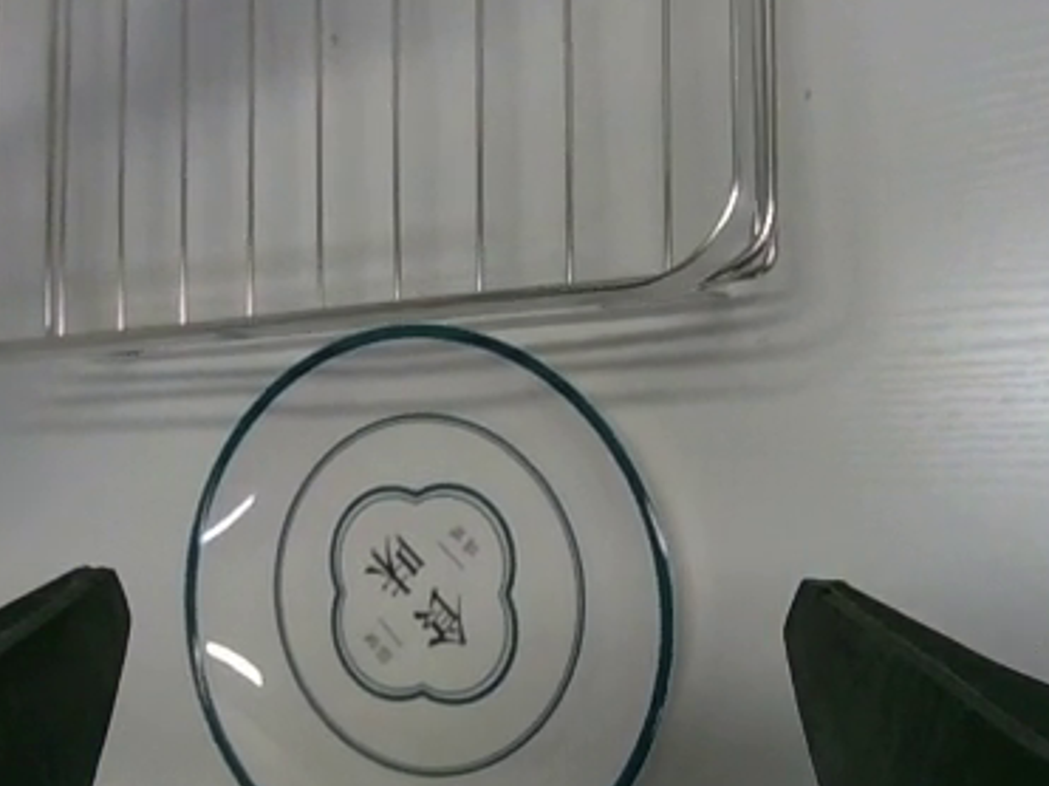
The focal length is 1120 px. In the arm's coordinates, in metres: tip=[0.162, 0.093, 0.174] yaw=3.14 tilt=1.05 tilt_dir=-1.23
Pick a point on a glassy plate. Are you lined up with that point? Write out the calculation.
Glassy plate: pixel (431, 583)
Spot straight below the gripper: (790, 574)
Gap right in the image ≈ -0.114 m
Gap up in the image ≈ -0.003 m
Image right, in the arm's axes = (cos(yaw), sin(yaw)) = (cos(3.14), sin(3.14)) = (-1.000, 0.002)
Image up, in the arm's axes = (-sin(yaw), cos(yaw)) = (-0.002, -1.000)
Move = gap right · image right + gap up · image up = -0.114 · (-1.000, 0.002) + (-0.003) · (-0.002, -1.000) = (0.114, 0.003) m
Goal = tip + move = (0.162, 0.093) + (0.114, 0.003) = (0.276, 0.096) m
Distance to move = √(0.114² + 0.003²) = 0.114 m
Lined up (within 0.02 m)? 0.114 ≥ 0.02, so no
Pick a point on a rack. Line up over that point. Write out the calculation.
Rack: pixel (224, 43)
Spot straight below the gripper: (790, 574)
Gap right in the image ≈ -0.199 m
Gap up in the image ≈ 0.197 m
Image right, in the arm's axes = (cos(yaw), sin(yaw)) = (cos(3.14), sin(3.14)) = (-1.000, 0.002)
Image up, in the arm's axes = (-sin(yaw), cos(yaw)) = (-0.002, -1.000)
Move = gap right · image right + gap up · image up = -0.199 · (-1.000, 0.002) + 0.197 · (-0.002, -1.000) = (0.199, -0.197) m
Goal = tip + move = (0.162, 0.093) + (0.199, -0.197) = (0.361, -0.104) m
Distance to move = √(0.199² + (-0.197)²) = 0.280 m
Lined up before the move (within 0.02 m)? 0.280 ≥ 0.02, so no
